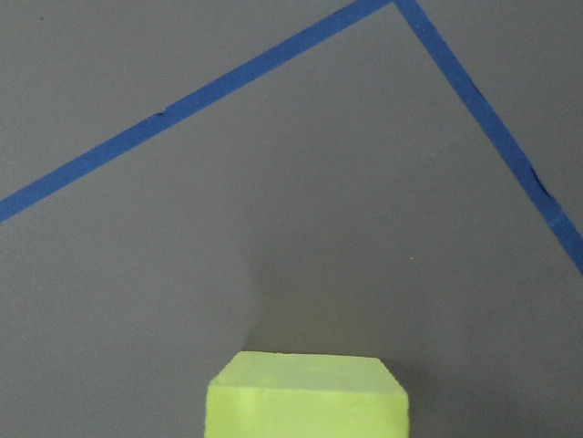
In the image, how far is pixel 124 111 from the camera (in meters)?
0.21

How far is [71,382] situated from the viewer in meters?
0.20

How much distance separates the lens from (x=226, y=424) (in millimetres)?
126

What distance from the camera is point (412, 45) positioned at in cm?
21.0

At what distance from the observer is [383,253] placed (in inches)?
7.77

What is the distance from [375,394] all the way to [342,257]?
0.08 meters

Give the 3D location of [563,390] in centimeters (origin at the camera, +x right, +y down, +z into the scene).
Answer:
(12.0, 7.5, 18.6)

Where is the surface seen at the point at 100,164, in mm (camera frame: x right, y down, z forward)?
(-95, -28, 210)

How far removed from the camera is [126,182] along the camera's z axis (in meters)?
0.21

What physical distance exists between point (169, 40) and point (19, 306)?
0.15 meters

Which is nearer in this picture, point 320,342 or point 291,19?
point 320,342

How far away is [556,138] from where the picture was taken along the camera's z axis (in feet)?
0.66

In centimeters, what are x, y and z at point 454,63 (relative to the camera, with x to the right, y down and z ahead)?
(8.0, -7.7, 20.8)

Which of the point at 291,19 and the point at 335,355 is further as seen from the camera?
the point at 291,19

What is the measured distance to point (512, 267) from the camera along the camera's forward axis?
19.4 centimetres

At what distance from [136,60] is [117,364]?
150 millimetres

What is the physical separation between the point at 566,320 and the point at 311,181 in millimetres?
131

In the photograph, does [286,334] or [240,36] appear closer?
[286,334]

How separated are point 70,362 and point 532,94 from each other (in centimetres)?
25.5

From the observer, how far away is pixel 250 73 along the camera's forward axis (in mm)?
212

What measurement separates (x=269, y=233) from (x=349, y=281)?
44 mm
